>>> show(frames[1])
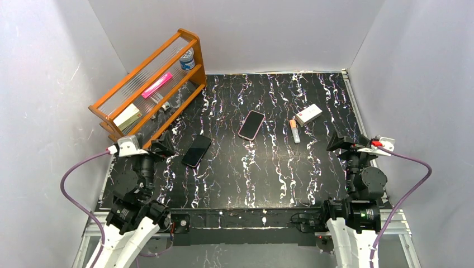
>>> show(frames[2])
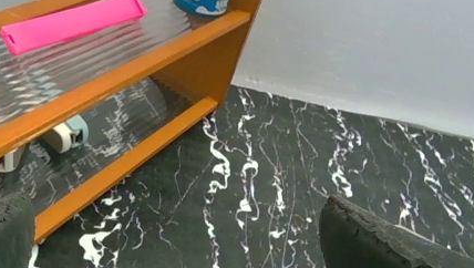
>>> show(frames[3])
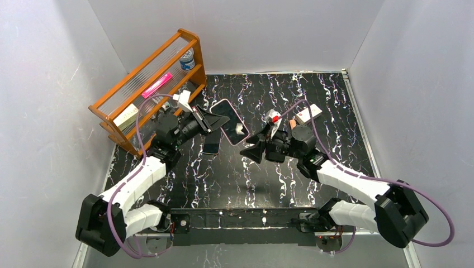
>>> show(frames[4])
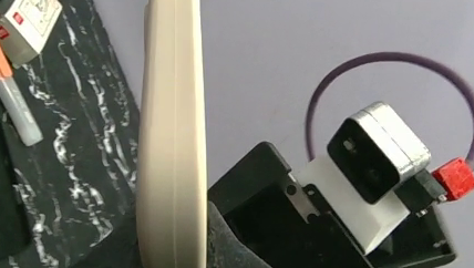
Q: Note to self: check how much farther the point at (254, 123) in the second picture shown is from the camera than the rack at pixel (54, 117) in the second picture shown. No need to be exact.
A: 35 cm.
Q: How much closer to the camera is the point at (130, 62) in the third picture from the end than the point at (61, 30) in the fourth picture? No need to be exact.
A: 20 cm.
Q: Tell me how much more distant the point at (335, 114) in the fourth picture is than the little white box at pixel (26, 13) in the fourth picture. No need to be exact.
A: 25 cm.
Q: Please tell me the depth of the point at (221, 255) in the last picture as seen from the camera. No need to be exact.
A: 10 cm.
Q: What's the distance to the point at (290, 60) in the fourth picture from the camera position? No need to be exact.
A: 75 cm.
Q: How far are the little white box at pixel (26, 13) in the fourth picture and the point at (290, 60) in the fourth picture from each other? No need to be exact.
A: 39 cm.
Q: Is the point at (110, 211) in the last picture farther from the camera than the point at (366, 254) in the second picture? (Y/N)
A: Y.
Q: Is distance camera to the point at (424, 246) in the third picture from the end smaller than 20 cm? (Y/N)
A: Y.
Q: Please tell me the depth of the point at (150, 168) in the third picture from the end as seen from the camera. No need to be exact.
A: 56 cm.
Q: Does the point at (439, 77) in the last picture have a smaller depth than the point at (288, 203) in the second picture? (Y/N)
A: N.
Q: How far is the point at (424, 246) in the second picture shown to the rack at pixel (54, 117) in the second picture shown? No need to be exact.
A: 29 cm.
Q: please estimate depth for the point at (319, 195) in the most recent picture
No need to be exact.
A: 28 cm.
